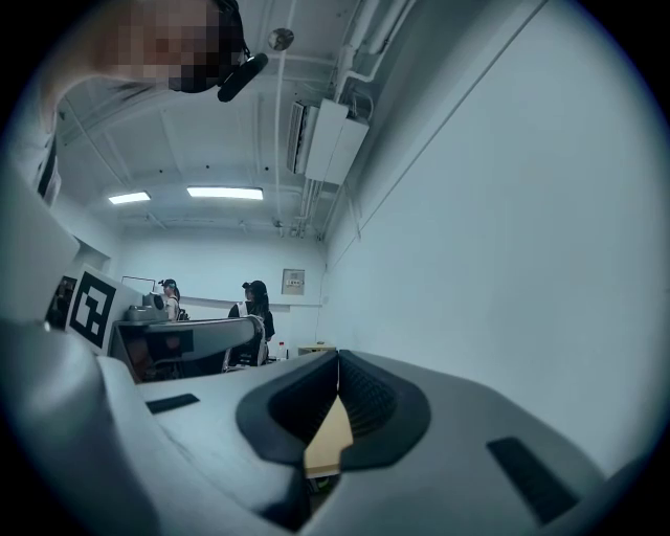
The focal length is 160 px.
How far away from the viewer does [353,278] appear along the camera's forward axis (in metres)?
1.985

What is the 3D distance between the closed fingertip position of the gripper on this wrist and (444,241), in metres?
0.889

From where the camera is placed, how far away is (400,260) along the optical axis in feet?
3.640

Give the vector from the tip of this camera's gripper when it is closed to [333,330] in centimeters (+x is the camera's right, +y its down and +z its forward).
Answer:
(-4.7, 99.8, 256.6)

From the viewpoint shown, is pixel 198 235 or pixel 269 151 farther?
pixel 198 235

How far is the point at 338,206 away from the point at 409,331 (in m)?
2.355

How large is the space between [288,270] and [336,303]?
1.432 metres

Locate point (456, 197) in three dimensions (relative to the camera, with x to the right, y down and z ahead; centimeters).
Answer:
(61.6, -37.5, 65.3)

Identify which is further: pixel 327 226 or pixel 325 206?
pixel 327 226

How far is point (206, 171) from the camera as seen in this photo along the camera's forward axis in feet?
6.551

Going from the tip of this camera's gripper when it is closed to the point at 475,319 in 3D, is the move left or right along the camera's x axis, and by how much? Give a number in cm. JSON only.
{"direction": "right", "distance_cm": 60.9}

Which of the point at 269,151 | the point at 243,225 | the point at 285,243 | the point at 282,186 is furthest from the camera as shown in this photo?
the point at 285,243

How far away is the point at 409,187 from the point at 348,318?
1.672 meters

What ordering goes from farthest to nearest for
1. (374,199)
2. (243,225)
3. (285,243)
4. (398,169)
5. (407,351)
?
(285,243)
(243,225)
(374,199)
(398,169)
(407,351)

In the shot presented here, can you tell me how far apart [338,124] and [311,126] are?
29.4 cm

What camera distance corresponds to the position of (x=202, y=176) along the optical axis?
2060 millimetres

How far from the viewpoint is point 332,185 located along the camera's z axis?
8.144 ft

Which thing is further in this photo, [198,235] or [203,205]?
[198,235]

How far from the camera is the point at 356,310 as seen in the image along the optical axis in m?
1.815

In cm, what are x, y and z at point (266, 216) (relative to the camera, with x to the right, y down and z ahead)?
(-151.0, -117.1, 315.2)

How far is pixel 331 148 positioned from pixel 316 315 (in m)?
2.972

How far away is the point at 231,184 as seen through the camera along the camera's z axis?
2369mm

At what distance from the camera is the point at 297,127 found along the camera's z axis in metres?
1.285

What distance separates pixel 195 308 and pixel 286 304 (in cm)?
204.7

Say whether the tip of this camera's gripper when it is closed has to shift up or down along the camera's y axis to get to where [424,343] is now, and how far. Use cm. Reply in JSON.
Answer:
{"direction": "down", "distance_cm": 37.7}

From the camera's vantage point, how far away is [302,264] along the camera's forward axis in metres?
3.523

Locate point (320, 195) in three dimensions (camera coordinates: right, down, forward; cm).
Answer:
(-27.2, -130.7, 258.8)
